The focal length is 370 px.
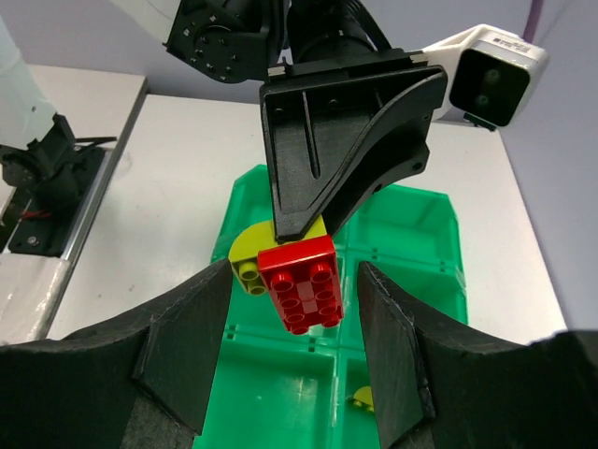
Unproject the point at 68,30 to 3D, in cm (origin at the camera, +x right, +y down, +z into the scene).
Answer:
(-42.0, -33.9, 64.0)

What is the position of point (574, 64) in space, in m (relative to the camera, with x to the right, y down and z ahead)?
(0.414, -0.245, 0.560)

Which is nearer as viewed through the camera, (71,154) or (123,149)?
(71,154)

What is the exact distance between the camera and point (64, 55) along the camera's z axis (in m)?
0.68

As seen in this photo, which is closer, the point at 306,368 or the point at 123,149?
the point at 306,368

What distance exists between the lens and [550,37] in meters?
0.62

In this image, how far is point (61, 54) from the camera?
0.68 metres

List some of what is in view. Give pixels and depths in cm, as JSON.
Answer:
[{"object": "red brick", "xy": [301, 283], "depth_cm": 15.6}]

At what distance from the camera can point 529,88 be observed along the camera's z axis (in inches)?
7.84

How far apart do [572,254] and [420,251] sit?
21.4 cm

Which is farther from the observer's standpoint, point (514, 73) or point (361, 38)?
point (361, 38)

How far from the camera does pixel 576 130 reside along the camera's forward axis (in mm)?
541

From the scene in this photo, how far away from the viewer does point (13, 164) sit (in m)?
0.43

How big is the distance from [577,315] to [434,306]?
7.85 inches

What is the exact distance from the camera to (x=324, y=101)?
0.20 metres

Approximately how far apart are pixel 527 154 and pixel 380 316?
2.229 feet

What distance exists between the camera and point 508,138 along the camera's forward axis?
70.5cm

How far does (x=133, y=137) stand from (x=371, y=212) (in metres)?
0.43
